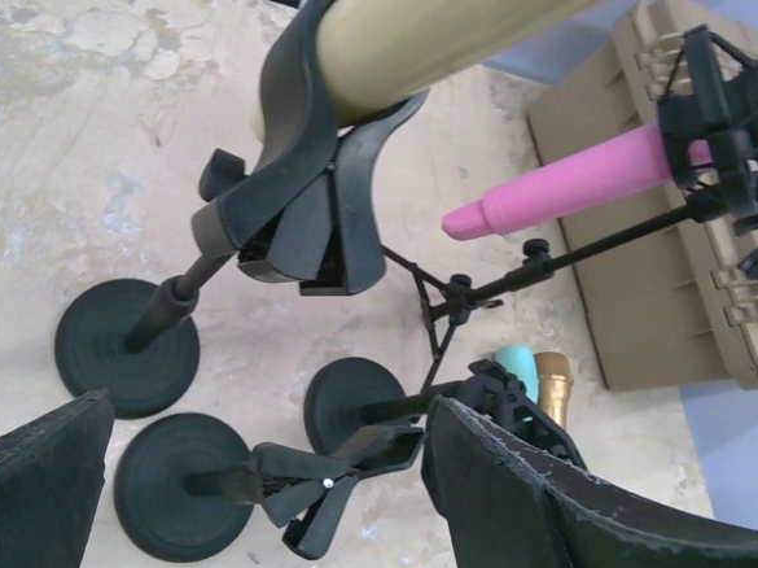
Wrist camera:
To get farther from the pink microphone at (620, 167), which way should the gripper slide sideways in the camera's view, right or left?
left
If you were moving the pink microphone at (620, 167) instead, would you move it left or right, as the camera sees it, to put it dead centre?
left
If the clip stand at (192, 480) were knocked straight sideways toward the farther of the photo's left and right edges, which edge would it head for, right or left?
right
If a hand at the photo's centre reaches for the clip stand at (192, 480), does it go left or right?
left
